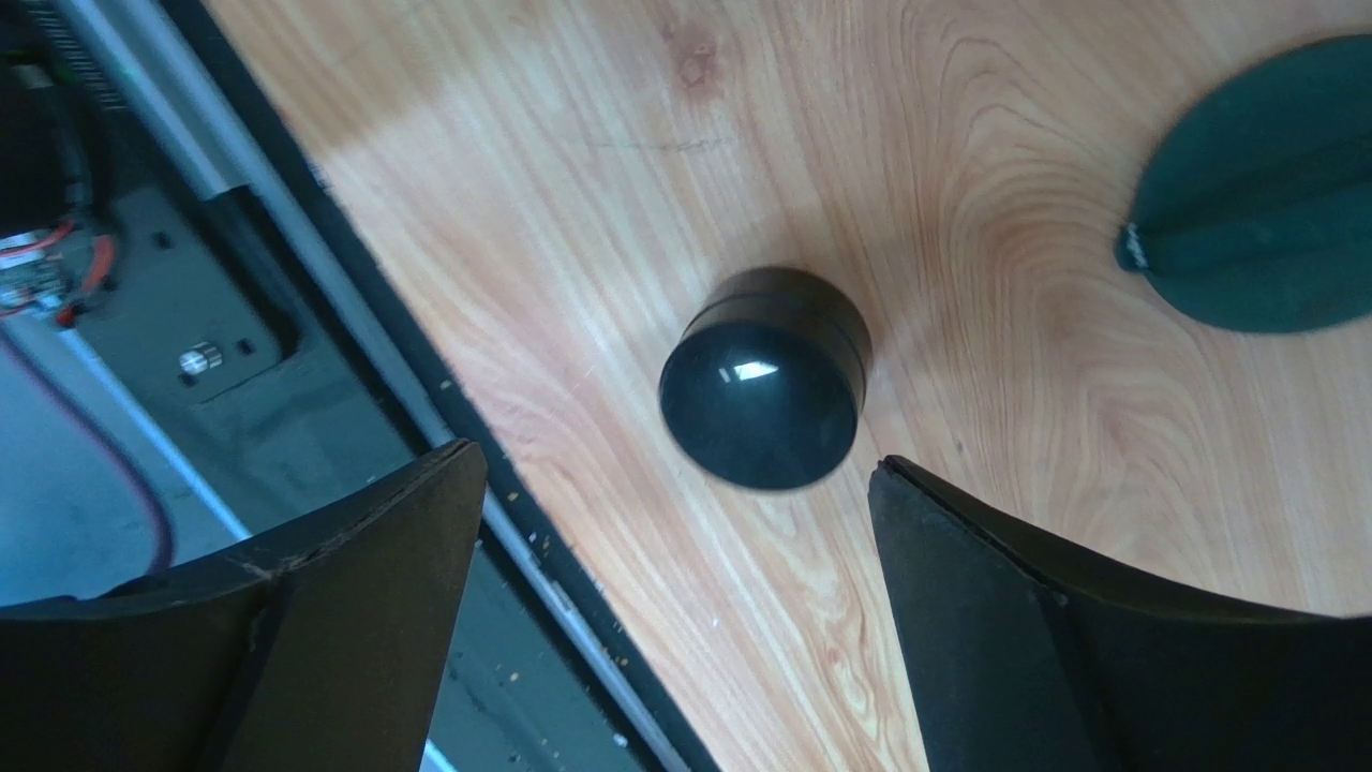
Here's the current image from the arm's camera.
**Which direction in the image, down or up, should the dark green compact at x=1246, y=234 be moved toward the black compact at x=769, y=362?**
down

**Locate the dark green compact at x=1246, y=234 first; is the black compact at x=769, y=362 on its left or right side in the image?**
left

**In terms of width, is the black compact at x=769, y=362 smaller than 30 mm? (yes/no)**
no

